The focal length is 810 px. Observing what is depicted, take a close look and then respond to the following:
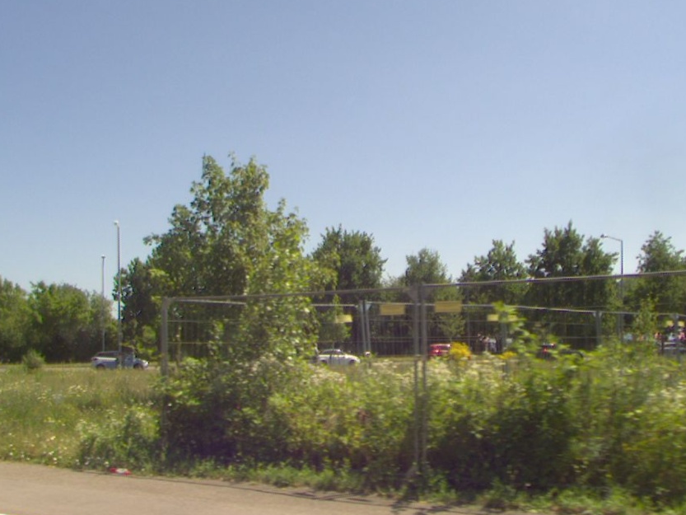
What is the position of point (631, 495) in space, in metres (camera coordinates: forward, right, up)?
(6.81, 2.45, -1.94)

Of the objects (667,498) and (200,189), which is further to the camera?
(200,189)

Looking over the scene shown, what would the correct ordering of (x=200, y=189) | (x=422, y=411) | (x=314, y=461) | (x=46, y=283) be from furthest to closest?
1. (x=46, y=283)
2. (x=200, y=189)
3. (x=314, y=461)
4. (x=422, y=411)

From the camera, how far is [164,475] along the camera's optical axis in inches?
347

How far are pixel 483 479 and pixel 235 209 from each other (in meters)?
10.9

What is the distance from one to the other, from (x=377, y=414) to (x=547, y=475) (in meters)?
1.77

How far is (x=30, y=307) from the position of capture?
74.6 meters

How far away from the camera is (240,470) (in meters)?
8.50

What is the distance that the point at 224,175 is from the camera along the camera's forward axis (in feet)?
56.6

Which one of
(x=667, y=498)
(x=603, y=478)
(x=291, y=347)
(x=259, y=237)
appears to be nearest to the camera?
(x=667, y=498)

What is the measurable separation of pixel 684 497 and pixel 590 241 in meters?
59.6

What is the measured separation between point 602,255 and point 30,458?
192ft

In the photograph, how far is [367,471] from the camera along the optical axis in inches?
318

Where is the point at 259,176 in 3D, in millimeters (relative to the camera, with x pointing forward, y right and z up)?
(17130, -1766, 1620)

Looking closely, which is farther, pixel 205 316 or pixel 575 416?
pixel 205 316

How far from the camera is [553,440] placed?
737 cm

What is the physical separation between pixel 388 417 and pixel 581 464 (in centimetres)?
192

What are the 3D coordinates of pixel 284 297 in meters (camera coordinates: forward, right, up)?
(8.92, -0.66, -0.42)

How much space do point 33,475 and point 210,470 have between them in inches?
82.6

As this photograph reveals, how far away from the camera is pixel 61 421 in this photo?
489 inches

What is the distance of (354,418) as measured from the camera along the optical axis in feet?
28.4

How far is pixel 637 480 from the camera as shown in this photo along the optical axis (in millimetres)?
7065

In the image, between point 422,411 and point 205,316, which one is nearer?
point 422,411
